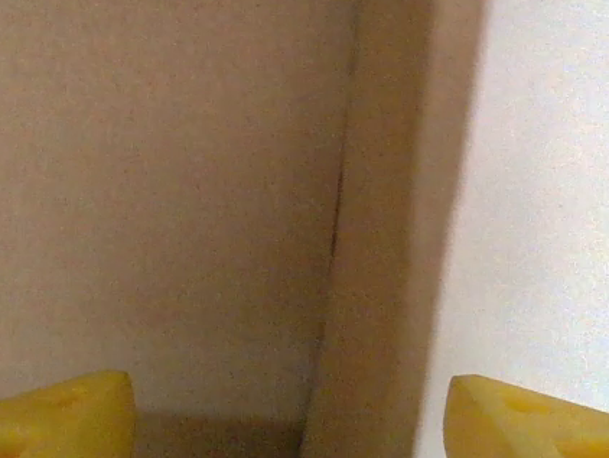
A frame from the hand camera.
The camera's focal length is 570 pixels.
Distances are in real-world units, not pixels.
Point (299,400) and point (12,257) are 7.1cm apart.
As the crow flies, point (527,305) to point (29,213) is 11.5cm.
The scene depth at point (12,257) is 12.0cm.
